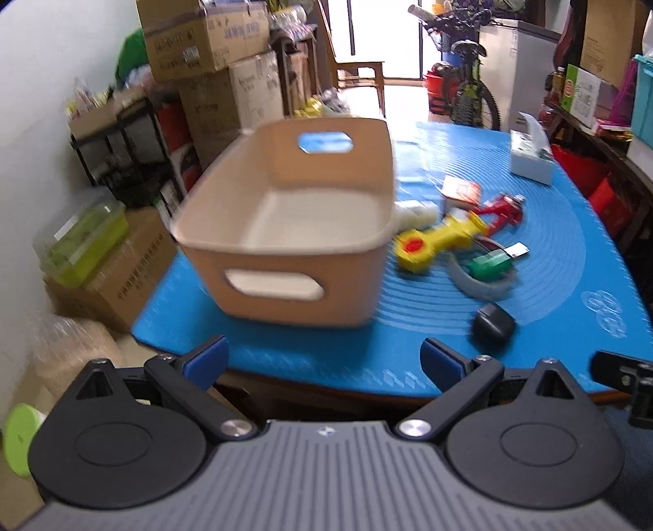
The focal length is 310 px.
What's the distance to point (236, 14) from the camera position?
0.732 metres
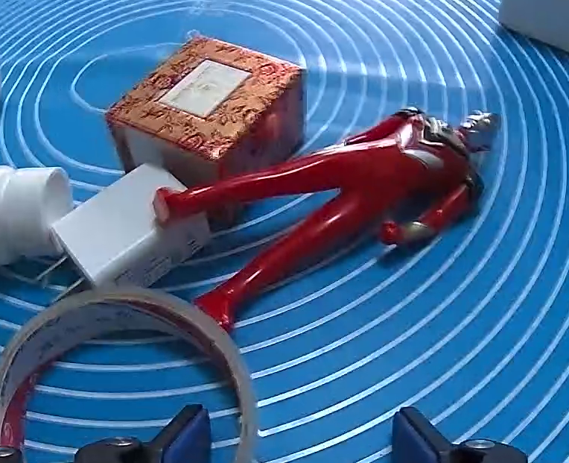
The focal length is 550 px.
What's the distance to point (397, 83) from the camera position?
0.260 metres
